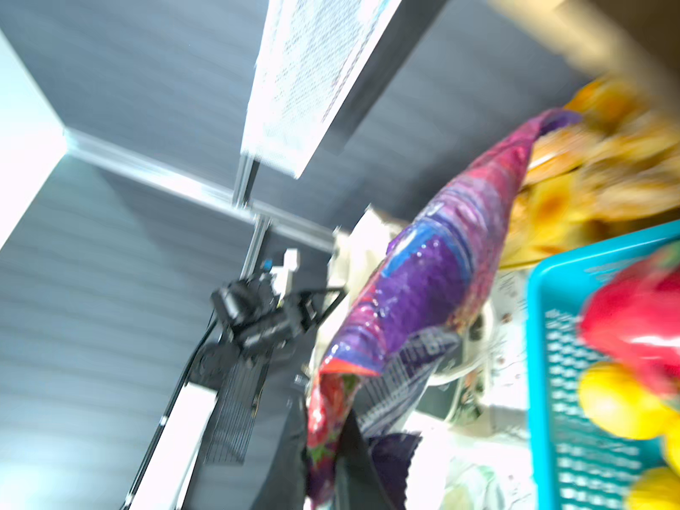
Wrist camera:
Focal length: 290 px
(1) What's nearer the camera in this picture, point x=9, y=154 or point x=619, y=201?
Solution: point x=619, y=201
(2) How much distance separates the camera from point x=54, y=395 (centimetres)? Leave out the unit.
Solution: 61.4
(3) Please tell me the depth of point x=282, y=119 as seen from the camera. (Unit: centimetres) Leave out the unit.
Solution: 39.7
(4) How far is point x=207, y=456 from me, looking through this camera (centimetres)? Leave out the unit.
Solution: 70.2
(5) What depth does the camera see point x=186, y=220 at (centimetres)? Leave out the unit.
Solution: 82.4
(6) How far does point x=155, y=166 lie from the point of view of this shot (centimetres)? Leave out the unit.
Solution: 80.0
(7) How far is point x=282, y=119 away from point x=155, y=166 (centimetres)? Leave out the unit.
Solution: 61.3
